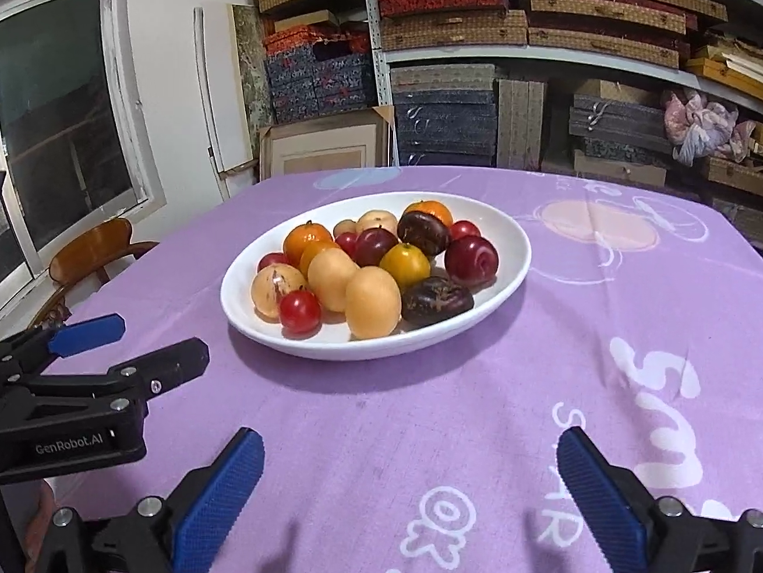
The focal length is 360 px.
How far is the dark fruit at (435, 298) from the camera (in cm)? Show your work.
True size ≈ 4.6 cm
Edges: (402, 311), (466, 287)
Apparent size = √((466 − 402)² + (311 − 287)²) = 68 px
Distance = focal length × true size ÷ apparent size = 360 × 4.6 ÷ 68 = 24.4 cm
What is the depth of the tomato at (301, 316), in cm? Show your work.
True size ≈ 3.1 cm
Edges: (293, 291), (307, 333)
Apparent size = √((307 − 293)² + (333 − 291)²) = 44 px
Distance = focal length × true size ÷ apparent size = 360 × 3.1 ÷ 44 = 25.4 cm
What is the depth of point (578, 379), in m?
0.206
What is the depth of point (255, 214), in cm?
52.0
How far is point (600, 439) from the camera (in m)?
0.170
